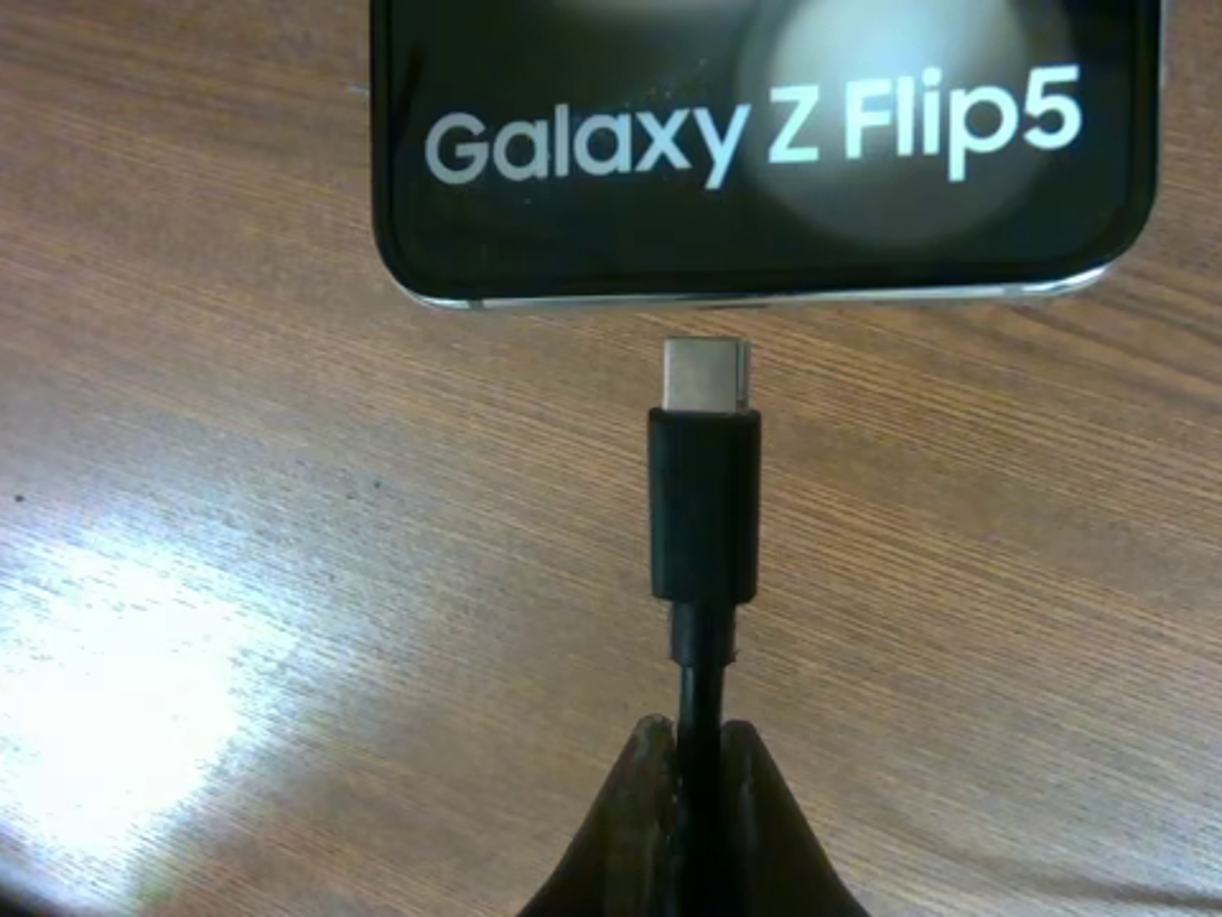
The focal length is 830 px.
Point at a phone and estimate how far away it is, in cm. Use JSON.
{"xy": [767, 128], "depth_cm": 6.9}
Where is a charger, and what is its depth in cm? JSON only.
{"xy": [703, 510], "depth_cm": 8.3}
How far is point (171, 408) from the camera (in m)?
0.311
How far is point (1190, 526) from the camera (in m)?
0.246
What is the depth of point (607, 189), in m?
0.072
